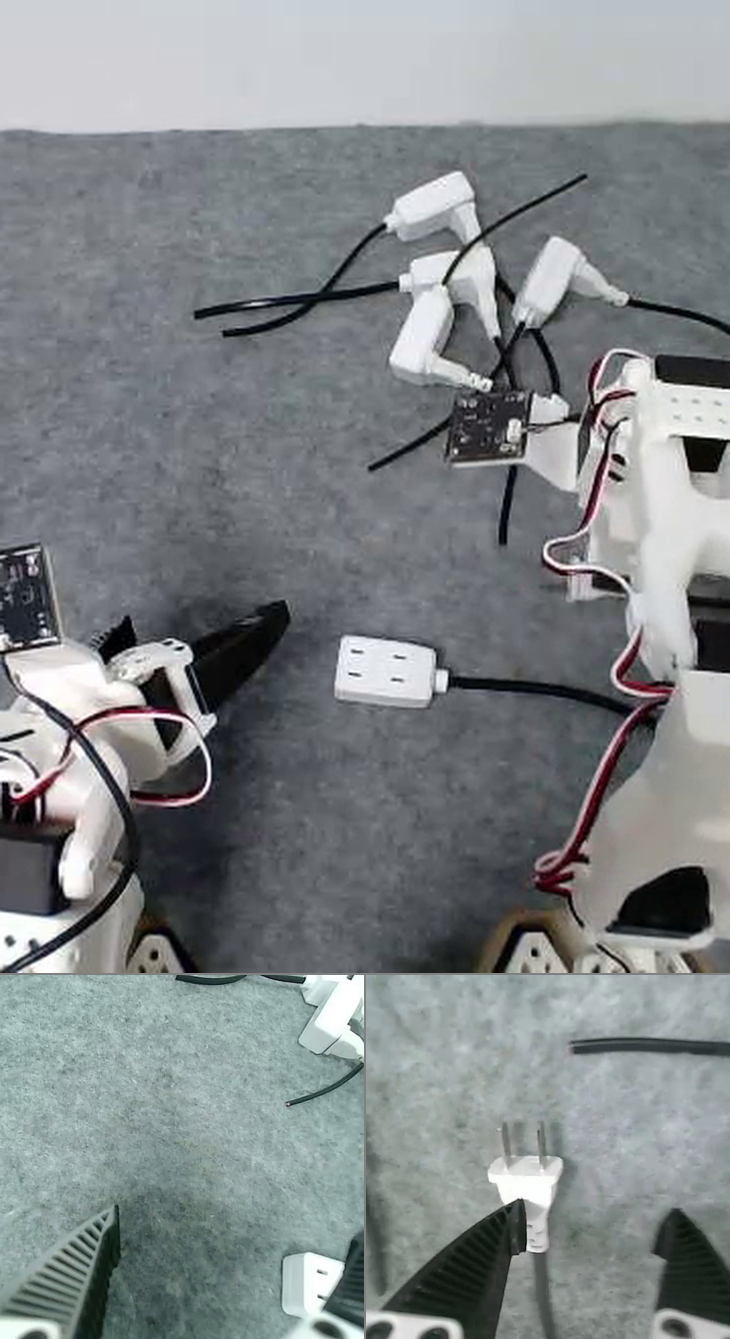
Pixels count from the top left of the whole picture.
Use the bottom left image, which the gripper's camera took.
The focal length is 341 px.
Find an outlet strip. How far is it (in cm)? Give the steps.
Location: (308, 1282)
Opposite edges: (297, 1316), (316, 1253)
Size in the image = √((316 − 297)² + (1316 − 1253)²) = 66 px
Physical size ≈ 3.2 cm
Depth = focal length × physical size ÷ size in the image = 341 × 3.2 ÷ 66 = 16.5 cm
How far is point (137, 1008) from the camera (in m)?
0.234
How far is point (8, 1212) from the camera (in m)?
0.156
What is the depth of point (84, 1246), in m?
0.101
